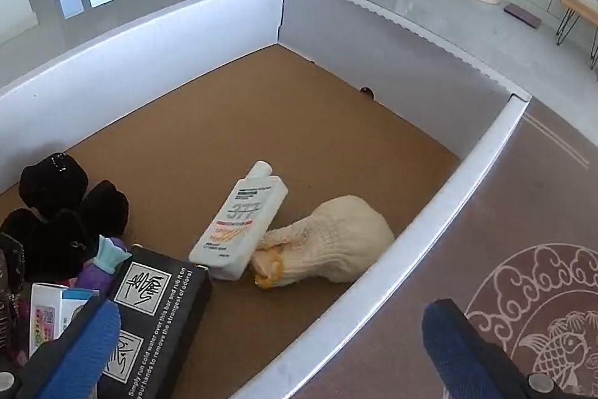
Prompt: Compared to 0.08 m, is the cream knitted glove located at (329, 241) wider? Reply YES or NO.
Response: NO

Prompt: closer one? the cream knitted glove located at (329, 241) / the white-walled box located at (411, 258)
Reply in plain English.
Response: Out of the cream knitted glove located at (329, 241) and the white-walled box located at (411, 258), closest to the camera is the white-walled box.

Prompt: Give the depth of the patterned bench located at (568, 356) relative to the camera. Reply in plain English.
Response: The distance from the camera to the patterned bench located at (568, 356) is 0.228 m.

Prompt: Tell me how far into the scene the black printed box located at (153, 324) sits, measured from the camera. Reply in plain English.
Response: The distance between the camera and the black printed box located at (153, 324) comes out to 0.213 m.

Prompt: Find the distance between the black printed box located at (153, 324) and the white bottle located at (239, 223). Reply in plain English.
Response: From the black printed box located at (153, 324) to the white bottle located at (239, 223) it is 0.093 m.

